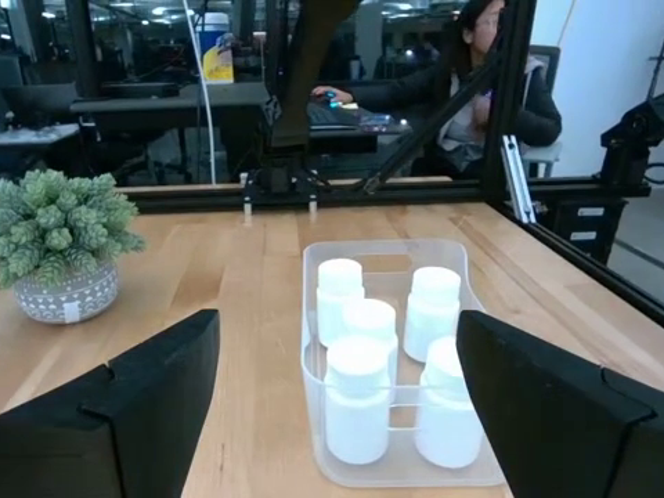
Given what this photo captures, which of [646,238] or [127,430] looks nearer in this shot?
[127,430]

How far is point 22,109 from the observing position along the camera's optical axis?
7.024 ft

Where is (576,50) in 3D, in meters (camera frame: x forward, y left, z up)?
(2.565, -1.344, 1.097)

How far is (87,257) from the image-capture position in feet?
1.249

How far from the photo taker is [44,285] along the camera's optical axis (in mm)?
377

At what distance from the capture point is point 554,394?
0.071 meters

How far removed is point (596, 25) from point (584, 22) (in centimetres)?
8.4

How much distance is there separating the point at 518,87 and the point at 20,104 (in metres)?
2.375

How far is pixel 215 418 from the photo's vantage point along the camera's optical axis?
82mm

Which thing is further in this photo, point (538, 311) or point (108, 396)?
point (538, 311)

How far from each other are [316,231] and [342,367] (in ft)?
1.345

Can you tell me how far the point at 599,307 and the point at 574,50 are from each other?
2.612 metres

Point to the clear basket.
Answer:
[468, 298]

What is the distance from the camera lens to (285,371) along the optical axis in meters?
0.369

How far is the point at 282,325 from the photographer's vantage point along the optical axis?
43.1cm

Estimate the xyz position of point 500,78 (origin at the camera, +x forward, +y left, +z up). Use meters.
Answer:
(0.709, -0.258, 0.263)

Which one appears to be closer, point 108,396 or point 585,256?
point 108,396

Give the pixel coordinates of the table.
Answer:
[228,305]

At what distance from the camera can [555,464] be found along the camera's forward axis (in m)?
0.072
